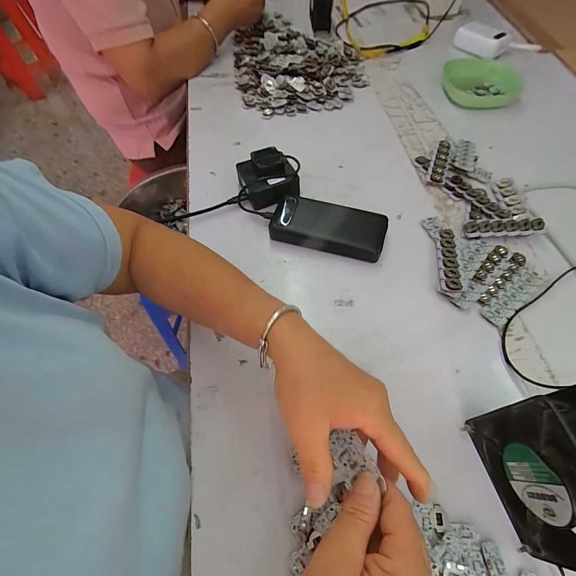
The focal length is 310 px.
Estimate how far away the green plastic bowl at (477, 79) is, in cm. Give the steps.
Edges: (441, 83), (523, 83)
True size: about 16.3 cm
Apparent size = 523 - 441 = 82 px
Distance from the camera = focal length * true size / apparent size = 310 * 16.3 / 82 = 61.6 cm
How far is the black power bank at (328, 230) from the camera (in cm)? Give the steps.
Edges: (272, 214), (384, 240)
True size: about 16.2 cm
Apparent size = sqrt((384 - 272)^2 + (240 - 214)^2) = 115 px
Distance from the camera = focal length * true size / apparent size = 310 * 16.2 / 115 = 43.7 cm
